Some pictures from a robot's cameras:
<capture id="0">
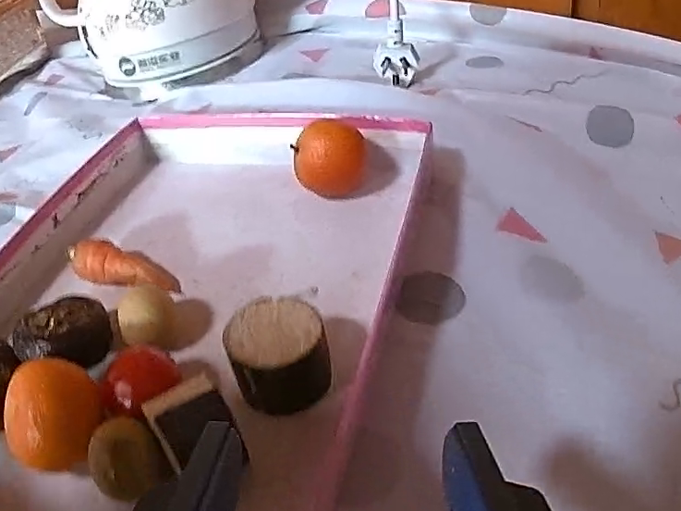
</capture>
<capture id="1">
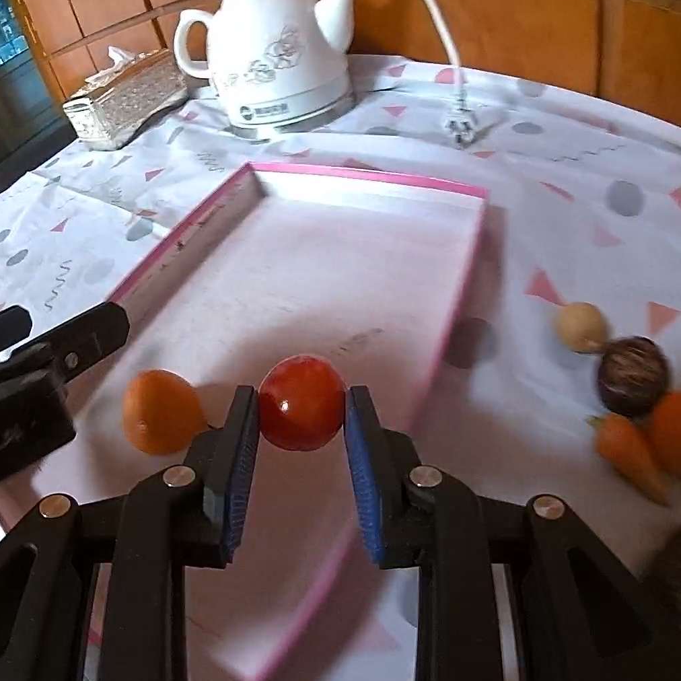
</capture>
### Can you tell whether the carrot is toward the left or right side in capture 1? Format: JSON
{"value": "right"}

